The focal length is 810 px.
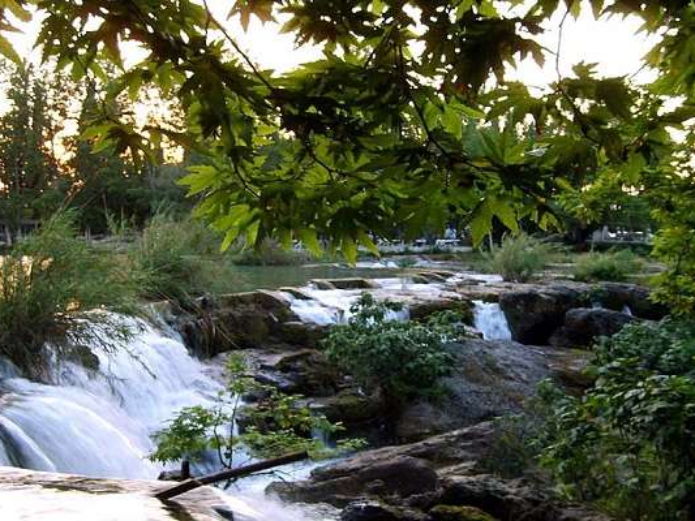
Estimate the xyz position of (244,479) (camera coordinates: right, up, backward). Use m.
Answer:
(-1.01, -2.16, -7.90)

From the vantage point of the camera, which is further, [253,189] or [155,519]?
[155,519]

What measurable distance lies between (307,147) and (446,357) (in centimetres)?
859

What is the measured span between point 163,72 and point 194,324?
10.4m

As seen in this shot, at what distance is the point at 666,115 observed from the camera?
2455 millimetres

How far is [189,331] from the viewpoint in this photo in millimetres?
11879

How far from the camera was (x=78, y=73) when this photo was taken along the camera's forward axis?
6.51 feet

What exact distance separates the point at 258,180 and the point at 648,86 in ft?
6.16

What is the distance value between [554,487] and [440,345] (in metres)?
4.91

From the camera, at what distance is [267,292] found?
13.9 metres

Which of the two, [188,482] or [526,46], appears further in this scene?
[188,482]

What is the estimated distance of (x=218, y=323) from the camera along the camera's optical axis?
1252 centimetres

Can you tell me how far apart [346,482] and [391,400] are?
317cm

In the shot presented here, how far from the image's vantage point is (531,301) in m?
17.1

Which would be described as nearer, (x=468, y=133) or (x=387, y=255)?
(x=468, y=133)

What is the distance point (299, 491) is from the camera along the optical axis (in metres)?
7.08

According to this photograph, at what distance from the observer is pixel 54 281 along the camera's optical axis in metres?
8.24

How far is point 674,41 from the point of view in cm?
209

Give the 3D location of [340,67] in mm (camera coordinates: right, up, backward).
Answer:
(-16, 455, -1898)

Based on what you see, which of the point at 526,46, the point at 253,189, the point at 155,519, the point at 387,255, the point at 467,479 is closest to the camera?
the point at 526,46

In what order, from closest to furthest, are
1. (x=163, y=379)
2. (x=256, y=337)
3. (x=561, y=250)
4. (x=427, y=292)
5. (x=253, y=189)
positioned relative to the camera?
1. (x=253, y=189)
2. (x=163, y=379)
3. (x=256, y=337)
4. (x=427, y=292)
5. (x=561, y=250)

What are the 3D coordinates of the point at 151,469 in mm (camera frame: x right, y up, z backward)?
(-1825, -1953, -7452)

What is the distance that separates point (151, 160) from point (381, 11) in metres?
0.72
